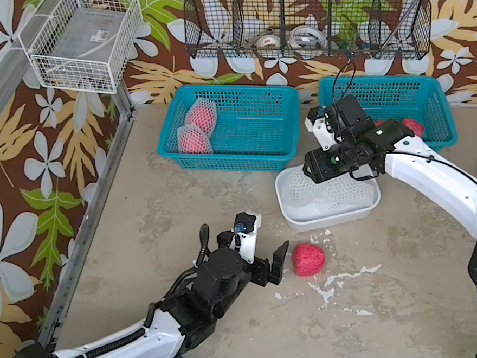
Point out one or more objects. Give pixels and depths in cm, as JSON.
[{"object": "tape roll in wire basket", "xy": [265, 42], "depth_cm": 97.9}, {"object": "silver object in wire basket", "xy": [308, 38], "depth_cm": 98.9}]
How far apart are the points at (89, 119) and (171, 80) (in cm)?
25.7
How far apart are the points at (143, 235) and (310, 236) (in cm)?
40.4
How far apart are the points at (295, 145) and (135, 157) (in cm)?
46.1
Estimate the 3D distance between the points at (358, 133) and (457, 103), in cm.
71.6
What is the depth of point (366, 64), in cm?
115.6
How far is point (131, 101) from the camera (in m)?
1.252
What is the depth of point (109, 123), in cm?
119.5
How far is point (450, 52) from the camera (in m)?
1.118
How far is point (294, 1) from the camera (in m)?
0.960
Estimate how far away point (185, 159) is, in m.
1.019
